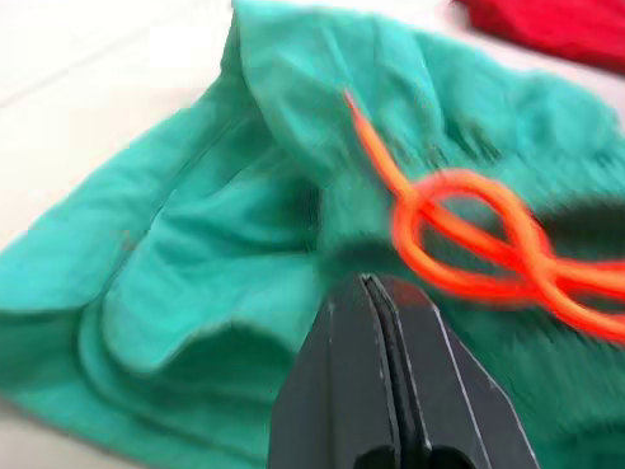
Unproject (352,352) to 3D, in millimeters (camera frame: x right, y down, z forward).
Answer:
(5, 16, 67)

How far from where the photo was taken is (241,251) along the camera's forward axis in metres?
0.152

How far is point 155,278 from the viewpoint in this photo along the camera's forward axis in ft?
0.443

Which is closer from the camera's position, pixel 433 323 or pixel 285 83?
pixel 433 323

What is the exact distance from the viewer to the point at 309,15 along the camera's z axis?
175mm

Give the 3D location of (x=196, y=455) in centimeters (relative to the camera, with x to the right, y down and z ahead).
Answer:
(-2.8, 5.3, 11.8)

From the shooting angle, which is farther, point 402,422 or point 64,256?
point 64,256

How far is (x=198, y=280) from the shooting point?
5.50 inches

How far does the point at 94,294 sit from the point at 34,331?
0.016 m

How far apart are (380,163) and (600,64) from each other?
340mm

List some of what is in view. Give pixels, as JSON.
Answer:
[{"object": "drawstring", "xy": [478, 231]}]

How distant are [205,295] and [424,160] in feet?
0.225

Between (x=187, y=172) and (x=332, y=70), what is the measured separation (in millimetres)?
59

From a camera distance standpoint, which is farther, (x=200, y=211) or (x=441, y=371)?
(x=200, y=211)

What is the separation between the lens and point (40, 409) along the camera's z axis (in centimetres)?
12.3

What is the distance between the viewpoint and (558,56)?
0.385 m

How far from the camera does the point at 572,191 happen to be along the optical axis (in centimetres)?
10.8

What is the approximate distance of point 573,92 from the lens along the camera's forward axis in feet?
0.527
